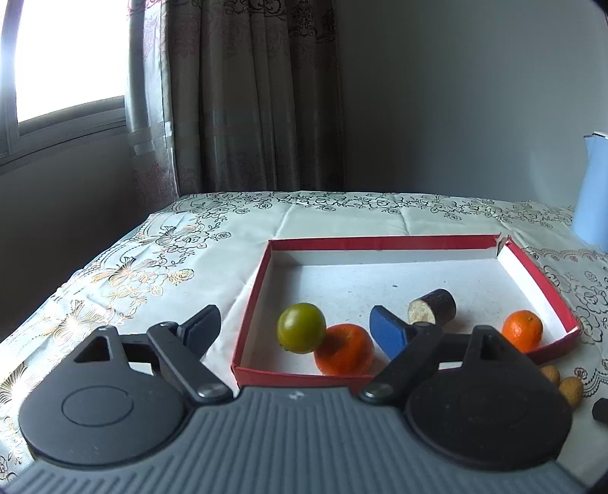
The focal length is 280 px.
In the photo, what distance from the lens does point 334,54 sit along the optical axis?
1.058m

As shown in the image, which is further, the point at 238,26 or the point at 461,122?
the point at 461,122

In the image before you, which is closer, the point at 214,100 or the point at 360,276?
the point at 360,276

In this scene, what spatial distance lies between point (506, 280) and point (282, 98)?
2.691ft

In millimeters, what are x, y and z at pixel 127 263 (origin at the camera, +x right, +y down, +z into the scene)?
(-245, 32, 359)

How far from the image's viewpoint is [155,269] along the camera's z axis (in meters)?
0.345

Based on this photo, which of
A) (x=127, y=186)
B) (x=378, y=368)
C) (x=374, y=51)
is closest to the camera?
(x=378, y=368)

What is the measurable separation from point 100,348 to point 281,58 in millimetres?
938

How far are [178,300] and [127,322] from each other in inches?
2.50

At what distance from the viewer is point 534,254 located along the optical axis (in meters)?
0.322

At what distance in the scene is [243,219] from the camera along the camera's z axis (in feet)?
1.555

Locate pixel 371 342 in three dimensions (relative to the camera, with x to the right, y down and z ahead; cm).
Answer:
(5.4, 7.4, 19.1)

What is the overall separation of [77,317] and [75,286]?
0.278 feet

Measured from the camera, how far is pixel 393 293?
27.8cm

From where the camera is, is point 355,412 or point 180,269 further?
point 180,269

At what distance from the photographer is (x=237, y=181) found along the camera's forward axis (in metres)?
0.774

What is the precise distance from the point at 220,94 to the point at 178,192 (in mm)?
270

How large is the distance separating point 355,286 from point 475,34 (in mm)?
1141

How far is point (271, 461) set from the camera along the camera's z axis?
40 millimetres

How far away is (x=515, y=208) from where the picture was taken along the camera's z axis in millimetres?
496

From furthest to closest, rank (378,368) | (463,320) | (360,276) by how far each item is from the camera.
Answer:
1. (360,276)
2. (463,320)
3. (378,368)

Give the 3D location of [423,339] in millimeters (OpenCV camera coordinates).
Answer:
(43, 33, 85)

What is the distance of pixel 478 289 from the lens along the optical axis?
269 millimetres
